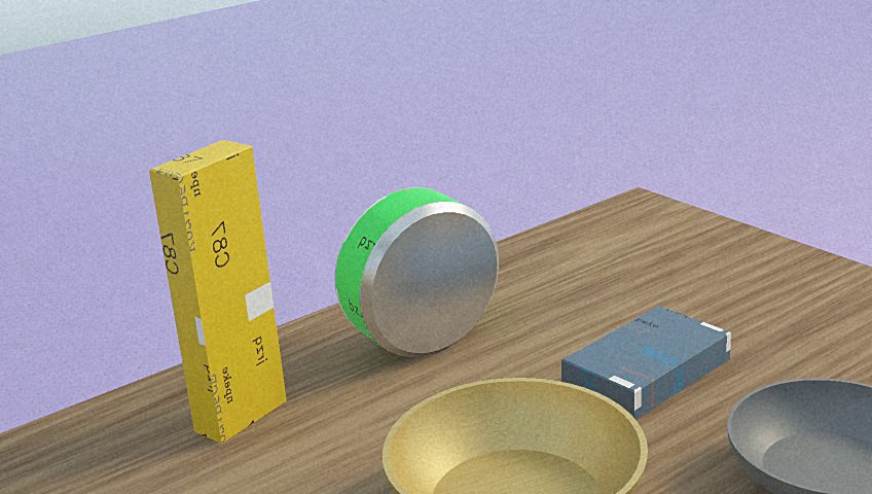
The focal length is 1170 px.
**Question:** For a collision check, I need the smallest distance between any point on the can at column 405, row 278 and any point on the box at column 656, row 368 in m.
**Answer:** 0.064 m

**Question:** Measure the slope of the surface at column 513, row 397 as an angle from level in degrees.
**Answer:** 66 degrees

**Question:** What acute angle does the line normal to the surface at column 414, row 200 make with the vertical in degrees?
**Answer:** 1 degree

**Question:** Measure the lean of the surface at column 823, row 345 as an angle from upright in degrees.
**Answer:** 90 degrees

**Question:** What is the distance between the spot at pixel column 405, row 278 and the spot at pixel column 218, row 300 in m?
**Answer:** 0.101 m

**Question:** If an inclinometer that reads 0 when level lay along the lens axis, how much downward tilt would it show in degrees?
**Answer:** 24 degrees

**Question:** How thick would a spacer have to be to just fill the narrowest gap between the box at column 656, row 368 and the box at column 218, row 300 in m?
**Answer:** 0.137 m

